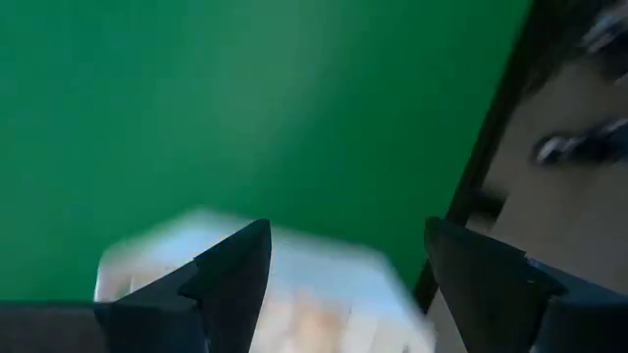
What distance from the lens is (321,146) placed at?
24.2 cm

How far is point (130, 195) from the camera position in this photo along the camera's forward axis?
10.22 inches

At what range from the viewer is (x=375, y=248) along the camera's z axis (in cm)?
26.2

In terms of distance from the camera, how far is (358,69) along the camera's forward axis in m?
0.23

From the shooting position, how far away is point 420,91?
229 mm

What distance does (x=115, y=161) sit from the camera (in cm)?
25.2

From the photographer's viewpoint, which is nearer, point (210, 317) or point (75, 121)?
point (210, 317)

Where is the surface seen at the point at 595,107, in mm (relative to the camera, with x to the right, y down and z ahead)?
(199, -52, 225)

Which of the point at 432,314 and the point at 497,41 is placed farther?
the point at 432,314

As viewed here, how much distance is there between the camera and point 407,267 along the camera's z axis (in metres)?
0.27

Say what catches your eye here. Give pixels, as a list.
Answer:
- blurred tray (294,284)

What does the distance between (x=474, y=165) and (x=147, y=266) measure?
23.6 cm

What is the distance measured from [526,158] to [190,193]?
0.858 ft

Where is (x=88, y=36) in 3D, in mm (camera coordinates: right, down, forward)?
(-165, -104, 228)

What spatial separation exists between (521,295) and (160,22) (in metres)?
0.26

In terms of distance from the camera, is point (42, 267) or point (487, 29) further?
point (42, 267)

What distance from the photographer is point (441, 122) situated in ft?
0.77

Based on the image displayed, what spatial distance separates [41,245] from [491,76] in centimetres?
39.0
